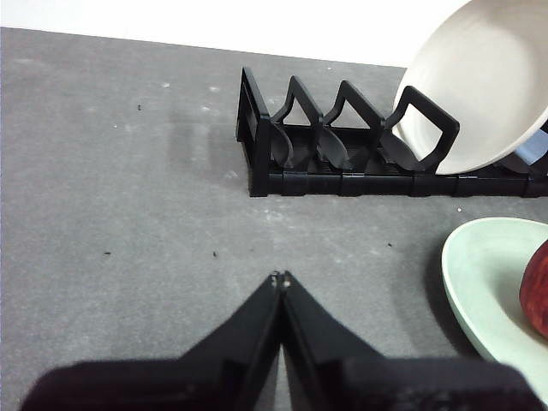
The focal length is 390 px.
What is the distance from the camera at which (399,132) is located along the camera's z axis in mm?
462

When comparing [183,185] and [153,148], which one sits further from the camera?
[153,148]

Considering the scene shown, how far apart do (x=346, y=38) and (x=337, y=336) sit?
0.738 metres

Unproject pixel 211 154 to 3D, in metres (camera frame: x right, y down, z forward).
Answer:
(-0.069, -0.052, 0.393)

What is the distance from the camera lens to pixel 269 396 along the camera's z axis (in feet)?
0.336

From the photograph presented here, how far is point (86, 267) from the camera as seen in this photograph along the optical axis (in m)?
0.255

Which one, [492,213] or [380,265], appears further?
[492,213]

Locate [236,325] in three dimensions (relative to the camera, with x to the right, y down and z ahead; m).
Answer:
(-0.010, 0.028, 0.091)

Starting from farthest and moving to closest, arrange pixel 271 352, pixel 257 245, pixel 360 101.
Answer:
pixel 360 101, pixel 257 245, pixel 271 352

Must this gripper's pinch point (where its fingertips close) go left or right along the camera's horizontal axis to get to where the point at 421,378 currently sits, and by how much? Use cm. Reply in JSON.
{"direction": "right", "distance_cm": 1.9}

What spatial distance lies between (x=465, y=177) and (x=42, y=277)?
37.3cm

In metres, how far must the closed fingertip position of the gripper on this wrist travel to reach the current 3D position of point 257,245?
0.166

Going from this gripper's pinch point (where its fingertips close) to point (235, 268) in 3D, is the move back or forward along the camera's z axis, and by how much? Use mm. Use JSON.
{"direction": "forward", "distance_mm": 143}

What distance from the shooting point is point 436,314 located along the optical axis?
0.889 feet

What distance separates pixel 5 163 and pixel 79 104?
0.128 metres

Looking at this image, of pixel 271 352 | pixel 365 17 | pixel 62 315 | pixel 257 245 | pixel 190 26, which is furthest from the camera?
pixel 365 17

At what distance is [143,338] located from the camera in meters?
0.222

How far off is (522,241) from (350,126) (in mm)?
252

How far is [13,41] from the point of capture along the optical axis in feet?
1.823

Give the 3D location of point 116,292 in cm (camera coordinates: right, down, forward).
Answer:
(-10.2, 5.4, 24.3)

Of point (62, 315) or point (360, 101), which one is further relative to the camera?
point (360, 101)

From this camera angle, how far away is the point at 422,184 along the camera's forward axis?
38.6 cm

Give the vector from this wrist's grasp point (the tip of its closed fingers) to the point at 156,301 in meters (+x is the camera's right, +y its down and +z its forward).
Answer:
(-0.077, 0.033, 0.110)

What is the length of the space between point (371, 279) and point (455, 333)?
0.065 meters

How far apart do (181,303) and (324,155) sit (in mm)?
219

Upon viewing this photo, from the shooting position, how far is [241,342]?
0.084 metres

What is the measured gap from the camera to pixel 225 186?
353 millimetres
